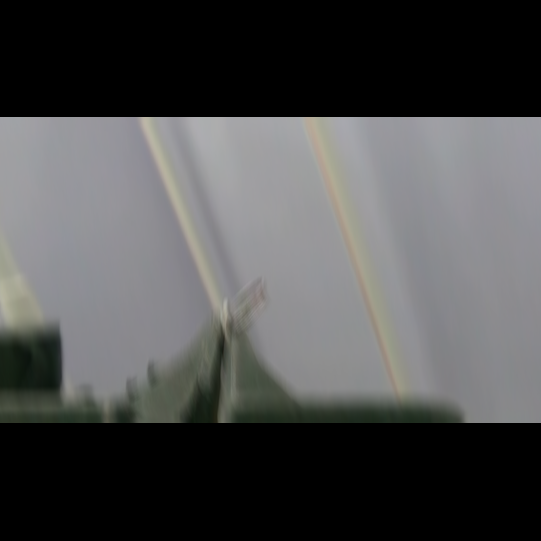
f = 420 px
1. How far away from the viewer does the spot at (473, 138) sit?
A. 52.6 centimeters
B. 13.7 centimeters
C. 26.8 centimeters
A. 52.6 centimeters
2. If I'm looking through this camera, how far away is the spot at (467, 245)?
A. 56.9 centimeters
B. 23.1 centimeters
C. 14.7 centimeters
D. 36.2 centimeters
A. 56.9 centimeters
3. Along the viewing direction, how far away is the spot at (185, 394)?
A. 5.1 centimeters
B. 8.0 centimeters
B. 8.0 centimeters
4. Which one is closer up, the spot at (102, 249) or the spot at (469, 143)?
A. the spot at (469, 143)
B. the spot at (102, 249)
A. the spot at (469, 143)
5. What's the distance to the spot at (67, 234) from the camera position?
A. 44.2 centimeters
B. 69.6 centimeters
B. 69.6 centimeters
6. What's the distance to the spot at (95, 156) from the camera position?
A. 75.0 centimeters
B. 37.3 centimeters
A. 75.0 centimeters
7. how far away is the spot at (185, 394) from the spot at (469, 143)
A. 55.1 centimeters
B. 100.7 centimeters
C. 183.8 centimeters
A. 55.1 centimeters
